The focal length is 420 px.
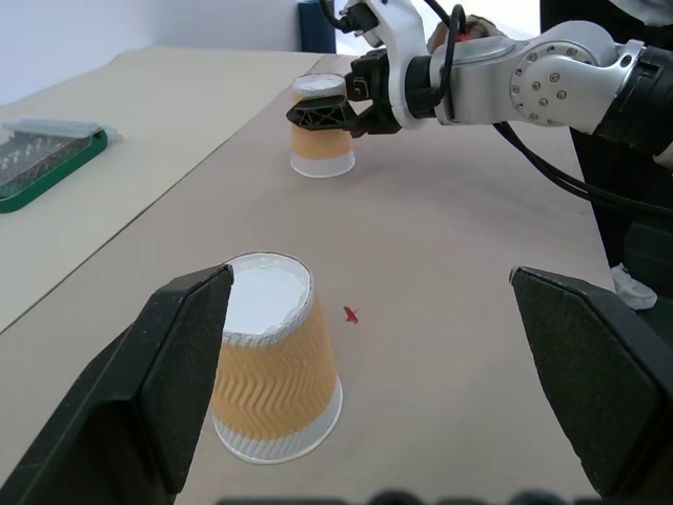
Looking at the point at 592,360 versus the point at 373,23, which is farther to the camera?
the point at 373,23

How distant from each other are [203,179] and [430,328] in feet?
0.918

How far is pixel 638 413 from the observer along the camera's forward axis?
61 mm

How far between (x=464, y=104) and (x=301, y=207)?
0.519 feet

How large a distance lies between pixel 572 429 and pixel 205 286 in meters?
0.076

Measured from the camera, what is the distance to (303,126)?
15.31 inches

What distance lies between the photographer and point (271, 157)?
0.453 metres

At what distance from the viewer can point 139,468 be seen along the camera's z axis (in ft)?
0.206

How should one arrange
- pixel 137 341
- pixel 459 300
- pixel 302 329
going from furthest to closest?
1. pixel 459 300
2. pixel 302 329
3. pixel 137 341

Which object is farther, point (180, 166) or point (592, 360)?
point (180, 166)

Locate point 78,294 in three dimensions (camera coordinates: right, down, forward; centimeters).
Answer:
(-18.8, 3.1, 30.1)

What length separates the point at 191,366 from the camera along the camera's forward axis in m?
0.076

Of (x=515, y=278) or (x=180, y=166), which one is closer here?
(x=515, y=278)

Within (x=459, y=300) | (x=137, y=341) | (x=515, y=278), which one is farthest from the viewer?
(x=459, y=300)

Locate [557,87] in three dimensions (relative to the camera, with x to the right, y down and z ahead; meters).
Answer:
(0.144, -0.107, 0.272)

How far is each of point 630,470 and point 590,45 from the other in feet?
0.915

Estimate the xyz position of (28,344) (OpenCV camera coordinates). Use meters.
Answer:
(-0.199, 0.060, 0.266)

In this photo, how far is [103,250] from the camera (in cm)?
33.9

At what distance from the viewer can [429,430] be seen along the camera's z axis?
8.30 inches

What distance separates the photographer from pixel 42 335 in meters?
0.272

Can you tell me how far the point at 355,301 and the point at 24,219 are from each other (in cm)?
32.4

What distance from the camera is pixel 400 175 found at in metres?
0.411

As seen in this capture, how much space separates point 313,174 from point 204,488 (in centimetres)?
29.3
